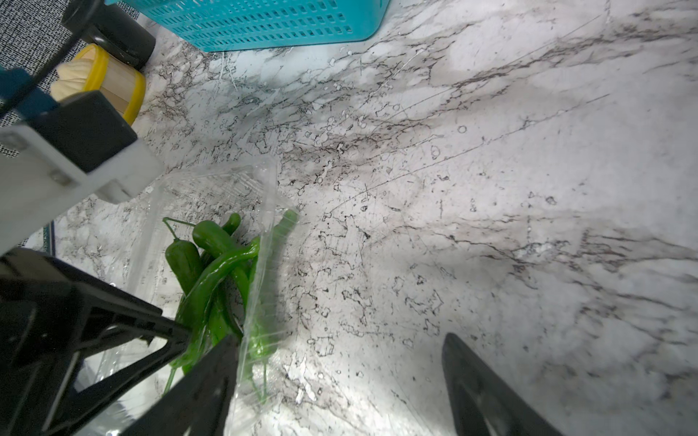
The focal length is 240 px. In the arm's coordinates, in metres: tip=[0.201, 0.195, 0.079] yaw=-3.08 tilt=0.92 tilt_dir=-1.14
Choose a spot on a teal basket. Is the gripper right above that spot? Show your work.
Teal basket: pixel (219, 24)
Spot straight below the gripper: (386, 337)
Offset right in the picture ≈ -0.158 m
Offset up in the picture ≈ 0.293 m
Picture right, in the arm's axes = (cos(yaw), sin(yaw)) = (cos(-3.08), sin(-3.08)) = (-0.998, -0.062)
Picture up, in the arm's axes = (-sin(yaw), cos(yaw)) = (0.062, -0.998)
Move = offset right * picture right + offset up * picture up = -0.158 * (-0.998, -0.062) + 0.293 * (0.062, -0.998) = (0.176, -0.283) m
Goal = tip + move = (0.201, 0.195) + (0.176, -0.283) = (0.377, -0.088) m
Length of the move = sqrt(0.176^2 + (-0.283)^2) = 0.333 m
Lined up (within 0.02 m)? 0.333 >= 0.02, so no
